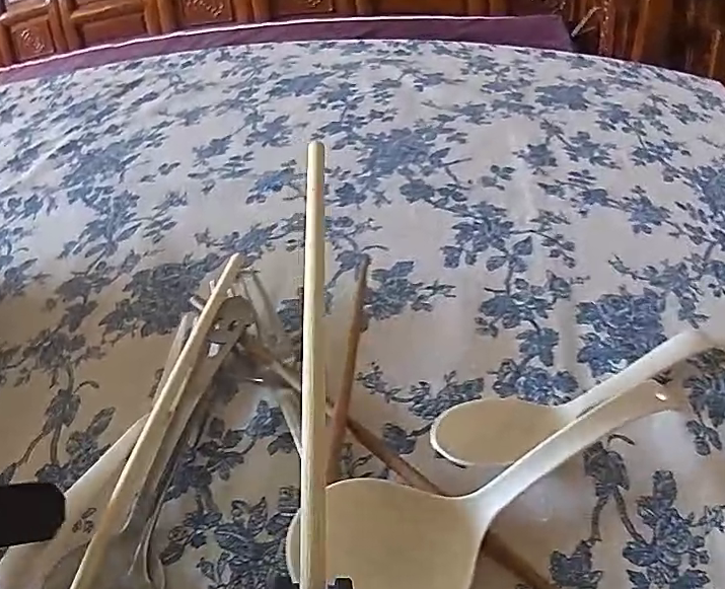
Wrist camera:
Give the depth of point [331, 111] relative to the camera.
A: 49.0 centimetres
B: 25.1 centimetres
A: 49.0 centimetres

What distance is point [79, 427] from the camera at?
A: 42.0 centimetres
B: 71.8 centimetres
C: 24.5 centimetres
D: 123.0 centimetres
C: 24.5 centimetres

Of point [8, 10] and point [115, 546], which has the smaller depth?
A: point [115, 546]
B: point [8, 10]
A: point [115, 546]

